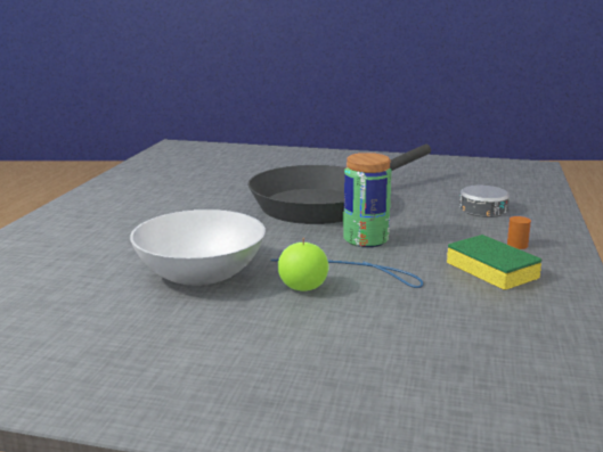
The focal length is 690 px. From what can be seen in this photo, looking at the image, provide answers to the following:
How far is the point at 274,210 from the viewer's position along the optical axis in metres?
1.177

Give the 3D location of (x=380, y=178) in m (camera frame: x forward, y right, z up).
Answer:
(1.030, 0.118, 0.072)

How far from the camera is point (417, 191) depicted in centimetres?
133.9

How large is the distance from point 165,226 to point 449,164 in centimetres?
74.1

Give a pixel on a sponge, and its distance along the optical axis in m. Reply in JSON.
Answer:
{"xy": [494, 261], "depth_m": 0.947}

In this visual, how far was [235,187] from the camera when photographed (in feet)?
4.488

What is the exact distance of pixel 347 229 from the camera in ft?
3.530

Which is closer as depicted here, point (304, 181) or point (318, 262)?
point (318, 262)

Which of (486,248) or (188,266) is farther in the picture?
(486,248)

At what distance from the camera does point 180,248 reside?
1.027m

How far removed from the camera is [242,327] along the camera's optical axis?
2.747ft

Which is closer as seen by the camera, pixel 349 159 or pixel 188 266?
pixel 188 266

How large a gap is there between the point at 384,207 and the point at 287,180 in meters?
0.328

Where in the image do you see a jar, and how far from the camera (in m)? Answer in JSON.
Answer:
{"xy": [367, 199], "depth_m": 1.039}

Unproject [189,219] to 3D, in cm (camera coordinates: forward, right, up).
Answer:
(104.4, -17.0, 1.0)

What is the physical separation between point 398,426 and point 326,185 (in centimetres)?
73.7

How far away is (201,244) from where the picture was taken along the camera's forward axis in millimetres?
1038

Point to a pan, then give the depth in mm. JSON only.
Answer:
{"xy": [311, 190], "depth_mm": 1333}

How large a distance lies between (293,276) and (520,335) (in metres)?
0.288

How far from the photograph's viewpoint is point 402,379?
732 mm
